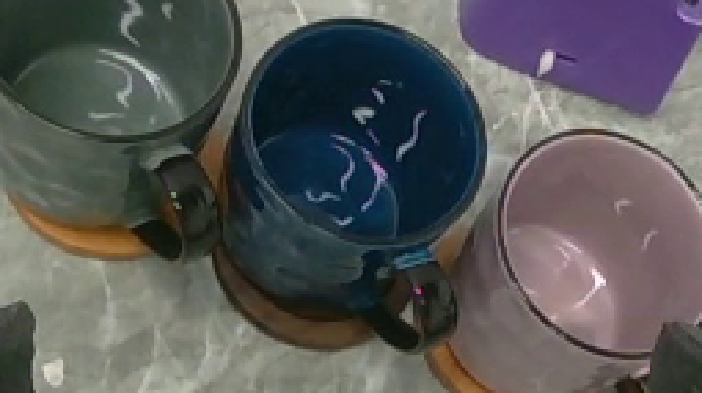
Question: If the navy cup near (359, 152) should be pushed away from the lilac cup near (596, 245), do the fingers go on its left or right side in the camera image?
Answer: right

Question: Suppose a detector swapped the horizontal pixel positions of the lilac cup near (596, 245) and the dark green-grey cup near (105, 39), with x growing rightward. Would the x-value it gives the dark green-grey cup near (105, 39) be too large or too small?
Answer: too large

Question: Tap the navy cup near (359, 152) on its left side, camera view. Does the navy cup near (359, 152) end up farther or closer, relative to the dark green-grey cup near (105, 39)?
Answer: farther

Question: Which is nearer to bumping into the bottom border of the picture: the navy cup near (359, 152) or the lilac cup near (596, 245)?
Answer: the lilac cup

